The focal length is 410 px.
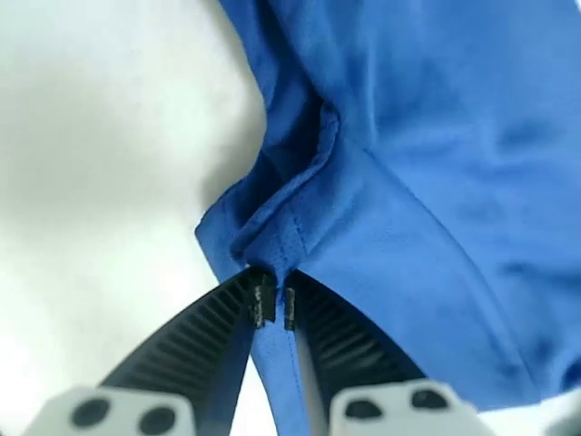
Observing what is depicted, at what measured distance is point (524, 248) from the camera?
0.503 ft

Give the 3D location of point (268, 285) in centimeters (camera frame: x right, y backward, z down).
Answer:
(-1.0, -12.3, 2.0)

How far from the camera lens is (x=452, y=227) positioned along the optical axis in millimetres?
149

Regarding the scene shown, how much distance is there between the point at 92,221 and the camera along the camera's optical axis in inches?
5.86

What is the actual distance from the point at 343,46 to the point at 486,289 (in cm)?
10.5

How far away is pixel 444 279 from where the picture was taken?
0.158 metres

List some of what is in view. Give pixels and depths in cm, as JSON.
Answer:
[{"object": "blue shirt", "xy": [427, 182], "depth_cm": 14.2}]

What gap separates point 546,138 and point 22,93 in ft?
0.561

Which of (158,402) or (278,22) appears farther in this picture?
(278,22)

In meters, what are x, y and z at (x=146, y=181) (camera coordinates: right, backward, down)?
(-0.054, -0.143, -0.013)

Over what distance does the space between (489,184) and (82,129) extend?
0.139 meters

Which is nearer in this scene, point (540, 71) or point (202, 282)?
point (540, 71)

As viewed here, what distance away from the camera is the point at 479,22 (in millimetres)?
122

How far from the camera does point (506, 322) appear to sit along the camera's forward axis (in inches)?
6.51

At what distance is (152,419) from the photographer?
7.1 cm

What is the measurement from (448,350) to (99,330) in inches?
5.66

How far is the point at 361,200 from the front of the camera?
0.458 feet
